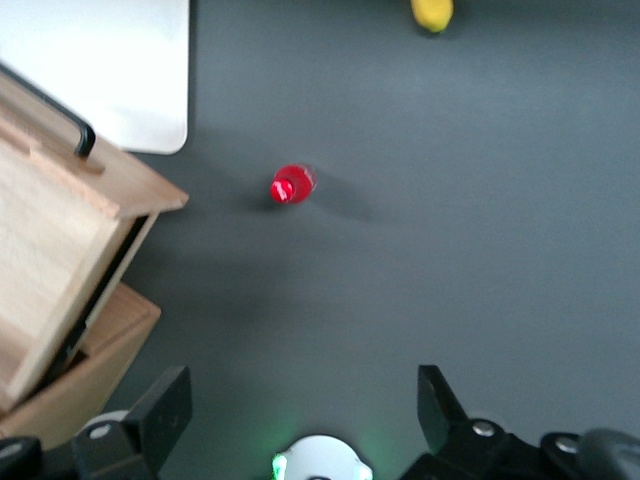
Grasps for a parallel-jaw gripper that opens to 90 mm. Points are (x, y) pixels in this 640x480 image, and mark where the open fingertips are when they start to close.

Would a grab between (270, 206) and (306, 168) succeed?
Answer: Yes

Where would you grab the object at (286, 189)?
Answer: [[278, 167], [305, 205]]

